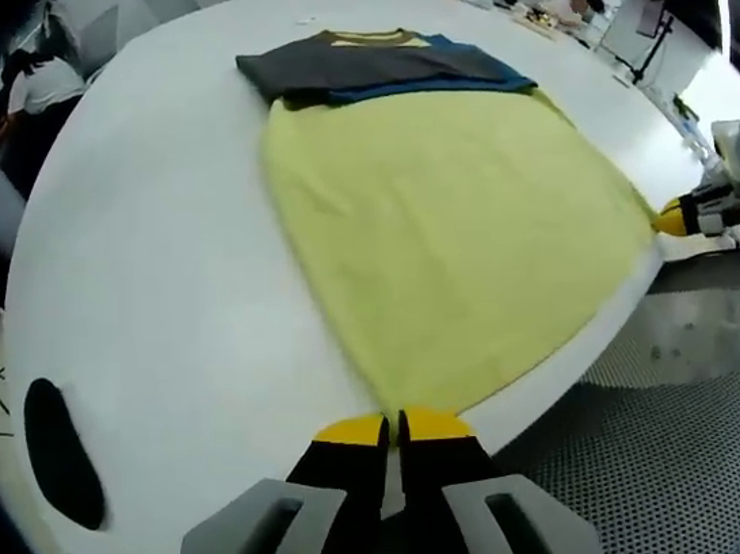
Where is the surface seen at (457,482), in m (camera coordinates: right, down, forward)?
(0.022, 0.054, 0.058)

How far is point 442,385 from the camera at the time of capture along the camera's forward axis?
0.129 meters

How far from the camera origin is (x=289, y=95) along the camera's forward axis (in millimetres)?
200

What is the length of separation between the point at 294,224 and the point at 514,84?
33.1 cm

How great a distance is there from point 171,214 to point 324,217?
0.106 m

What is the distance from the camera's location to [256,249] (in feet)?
0.488

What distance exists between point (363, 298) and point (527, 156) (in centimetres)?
19.7

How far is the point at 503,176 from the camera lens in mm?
194

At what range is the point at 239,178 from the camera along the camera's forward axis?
16.9 cm

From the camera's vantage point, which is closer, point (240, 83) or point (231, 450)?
point (231, 450)

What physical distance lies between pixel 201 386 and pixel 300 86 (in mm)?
235

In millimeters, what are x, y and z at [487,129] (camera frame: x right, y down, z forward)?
(103, -134, 219)

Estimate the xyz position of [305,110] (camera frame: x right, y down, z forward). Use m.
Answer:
(-0.055, -0.137, 0.204)

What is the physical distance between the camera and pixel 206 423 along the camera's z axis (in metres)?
0.109

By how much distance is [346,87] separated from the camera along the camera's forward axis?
213mm

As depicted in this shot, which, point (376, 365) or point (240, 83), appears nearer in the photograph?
point (376, 365)

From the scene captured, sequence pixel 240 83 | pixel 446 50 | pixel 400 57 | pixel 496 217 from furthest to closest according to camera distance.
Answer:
pixel 446 50 > pixel 400 57 > pixel 240 83 > pixel 496 217

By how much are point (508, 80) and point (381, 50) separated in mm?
167

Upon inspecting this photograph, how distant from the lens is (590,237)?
0.597ft

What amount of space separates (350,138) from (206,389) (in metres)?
0.183

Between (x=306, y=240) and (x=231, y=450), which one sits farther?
(x=306, y=240)

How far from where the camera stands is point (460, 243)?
0.534 feet

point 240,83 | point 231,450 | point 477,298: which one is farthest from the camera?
point 240,83
